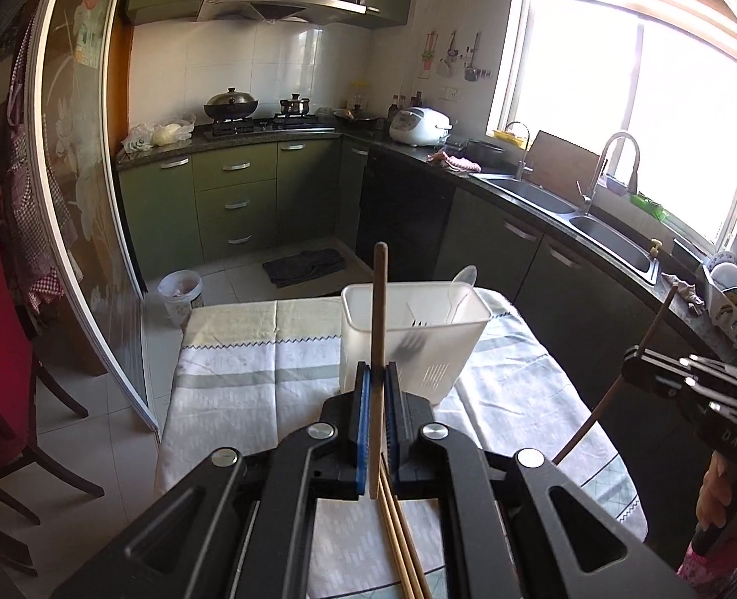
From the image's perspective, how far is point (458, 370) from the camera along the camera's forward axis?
0.332 metres

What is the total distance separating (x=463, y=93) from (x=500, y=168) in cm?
55.9

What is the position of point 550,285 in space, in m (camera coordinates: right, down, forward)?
(0.590, -0.046, 0.872)

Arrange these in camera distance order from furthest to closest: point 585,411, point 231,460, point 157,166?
point 157,166
point 585,411
point 231,460

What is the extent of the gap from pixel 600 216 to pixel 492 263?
623 millimetres

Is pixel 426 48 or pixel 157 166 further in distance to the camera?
pixel 426 48

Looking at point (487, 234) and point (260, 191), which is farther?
point (260, 191)

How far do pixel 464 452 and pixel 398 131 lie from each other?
1.639 metres

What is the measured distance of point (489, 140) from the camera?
1438mm

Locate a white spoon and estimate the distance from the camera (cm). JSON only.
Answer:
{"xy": [461, 284], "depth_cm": 32.0}

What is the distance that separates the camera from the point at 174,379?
1.140ft

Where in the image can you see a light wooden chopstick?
[379,320]

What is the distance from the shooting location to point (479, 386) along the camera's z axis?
408 millimetres

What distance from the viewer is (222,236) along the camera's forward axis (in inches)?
62.21

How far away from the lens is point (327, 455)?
76 millimetres

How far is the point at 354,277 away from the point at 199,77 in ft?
5.408

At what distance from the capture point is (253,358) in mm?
402

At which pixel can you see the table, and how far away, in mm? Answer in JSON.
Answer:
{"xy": [259, 369], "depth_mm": 389}

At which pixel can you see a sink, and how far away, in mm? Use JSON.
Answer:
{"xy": [607, 240], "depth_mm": 940}

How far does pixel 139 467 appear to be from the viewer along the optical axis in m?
0.752

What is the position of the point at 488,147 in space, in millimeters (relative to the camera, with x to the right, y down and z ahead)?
(600, -762, 1316)

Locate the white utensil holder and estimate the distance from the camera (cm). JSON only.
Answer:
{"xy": [412, 354], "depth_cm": 28.7}
